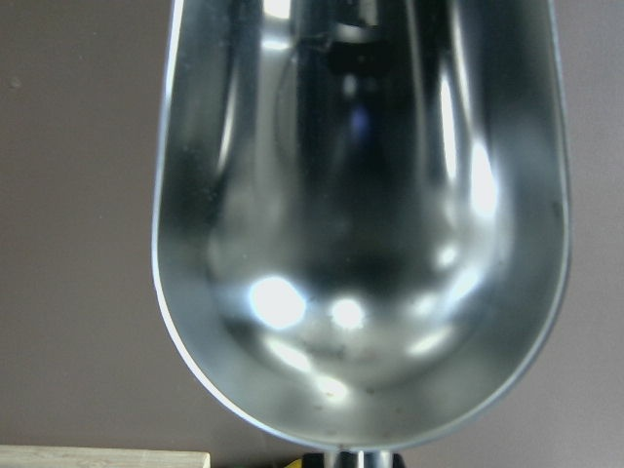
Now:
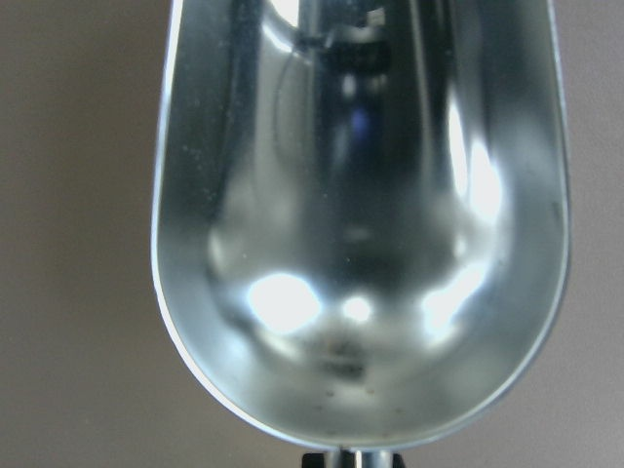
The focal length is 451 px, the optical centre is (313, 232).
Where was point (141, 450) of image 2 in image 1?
hidden
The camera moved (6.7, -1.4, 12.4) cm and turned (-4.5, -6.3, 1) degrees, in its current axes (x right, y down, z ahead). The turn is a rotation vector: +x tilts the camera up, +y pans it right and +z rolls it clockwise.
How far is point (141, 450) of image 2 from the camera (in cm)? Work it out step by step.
Same point in image 1: hidden, so can't triangulate
Depth by eye ≈ 23.7 cm
